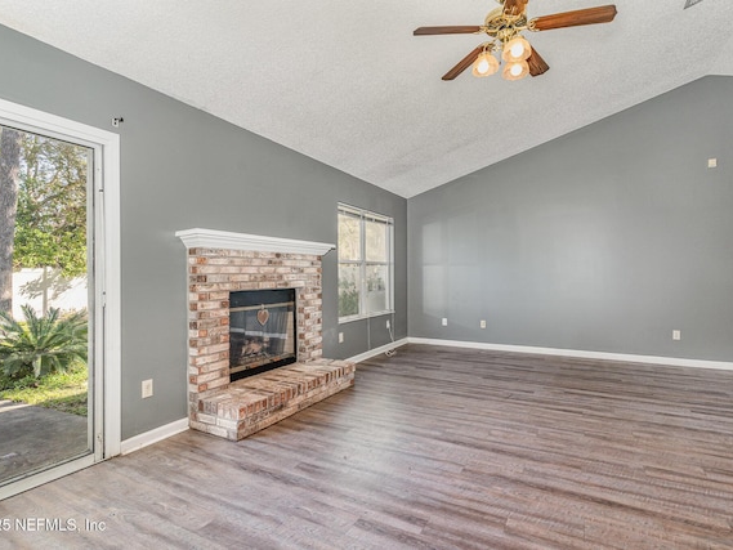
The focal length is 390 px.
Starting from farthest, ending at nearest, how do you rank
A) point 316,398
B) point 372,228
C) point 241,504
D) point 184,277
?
point 372,228, point 316,398, point 184,277, point 241,504

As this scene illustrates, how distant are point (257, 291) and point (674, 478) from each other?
3.29 m

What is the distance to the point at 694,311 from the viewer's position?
4712mm

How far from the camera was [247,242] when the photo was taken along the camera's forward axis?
3.26 meters

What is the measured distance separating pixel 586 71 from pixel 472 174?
2.27 metres

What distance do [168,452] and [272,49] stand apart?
2760 mm

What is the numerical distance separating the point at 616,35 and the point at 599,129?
6.81 ft

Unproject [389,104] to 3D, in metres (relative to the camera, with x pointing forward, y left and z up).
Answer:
(3.67, -0.22, 1.60)

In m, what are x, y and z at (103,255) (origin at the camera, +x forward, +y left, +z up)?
(2.52, 1.67, 0.12)

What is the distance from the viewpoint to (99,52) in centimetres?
238

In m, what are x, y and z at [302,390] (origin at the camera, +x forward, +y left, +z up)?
(3.32, 0.54, -0.98)

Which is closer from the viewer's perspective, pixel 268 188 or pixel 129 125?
pixel 129 125

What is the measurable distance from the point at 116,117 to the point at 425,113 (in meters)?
2.72

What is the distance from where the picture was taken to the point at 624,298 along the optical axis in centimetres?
505

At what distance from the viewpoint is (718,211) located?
461 centimetres

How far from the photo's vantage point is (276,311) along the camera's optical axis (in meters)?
3.92

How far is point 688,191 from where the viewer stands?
15.6ft

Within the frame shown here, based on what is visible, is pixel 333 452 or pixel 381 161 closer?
pixel 333 452

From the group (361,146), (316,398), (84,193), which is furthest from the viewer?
(361,146)

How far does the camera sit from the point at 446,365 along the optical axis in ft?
16.2

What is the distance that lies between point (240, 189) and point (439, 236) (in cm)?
365

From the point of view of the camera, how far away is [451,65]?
3.27 metres

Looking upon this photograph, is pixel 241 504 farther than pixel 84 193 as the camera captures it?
No
